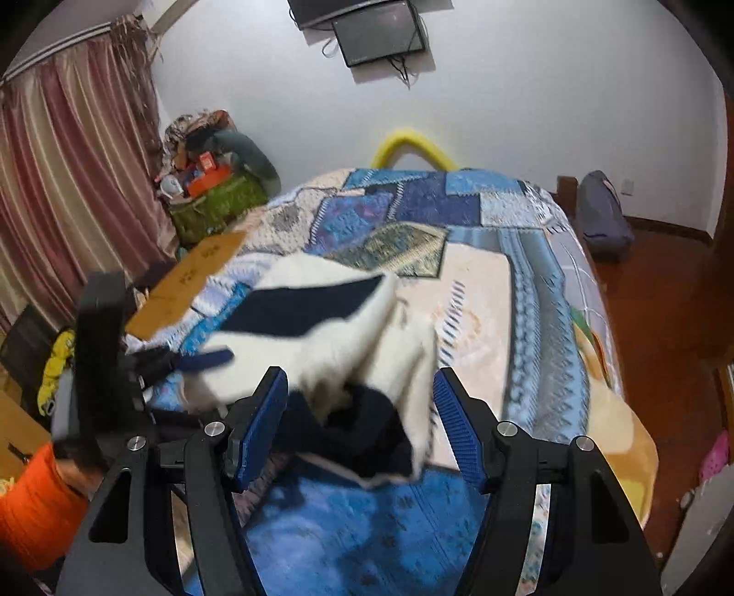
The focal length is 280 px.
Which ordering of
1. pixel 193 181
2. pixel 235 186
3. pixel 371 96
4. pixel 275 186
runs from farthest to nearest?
pixel 275 186 → pixel 235 186 → pixel 193 181 → pixel 371 96

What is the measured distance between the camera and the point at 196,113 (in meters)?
1.431

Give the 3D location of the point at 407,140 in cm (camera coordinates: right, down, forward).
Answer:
(25.3, -84.0, 125.4)

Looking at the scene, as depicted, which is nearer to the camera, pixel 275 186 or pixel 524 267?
pixel 524 267

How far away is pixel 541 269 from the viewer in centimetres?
31.9

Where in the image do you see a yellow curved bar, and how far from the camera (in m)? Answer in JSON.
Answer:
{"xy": [413, 142], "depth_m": 1.253}

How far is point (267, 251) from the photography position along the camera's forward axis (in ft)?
2.313

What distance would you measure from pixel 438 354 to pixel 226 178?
5.556 feet

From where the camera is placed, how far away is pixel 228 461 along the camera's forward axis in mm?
64

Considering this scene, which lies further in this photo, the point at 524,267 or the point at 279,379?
the point at 524,267

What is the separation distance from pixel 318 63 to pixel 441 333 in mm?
1541

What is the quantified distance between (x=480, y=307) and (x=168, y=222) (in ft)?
6.794

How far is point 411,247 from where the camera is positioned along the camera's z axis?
410mm

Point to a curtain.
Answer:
[69, 206]

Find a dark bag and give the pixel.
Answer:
[601, 216]

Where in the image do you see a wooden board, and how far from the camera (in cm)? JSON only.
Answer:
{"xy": [193, 280], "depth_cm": 78.9}

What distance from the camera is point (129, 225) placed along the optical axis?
4.349 feet

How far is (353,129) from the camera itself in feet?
4.341

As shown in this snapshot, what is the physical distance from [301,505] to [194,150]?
1.923 meters

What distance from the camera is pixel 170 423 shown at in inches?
5.29

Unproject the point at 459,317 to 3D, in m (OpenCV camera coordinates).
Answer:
(0.111, 0.014, 0.294)
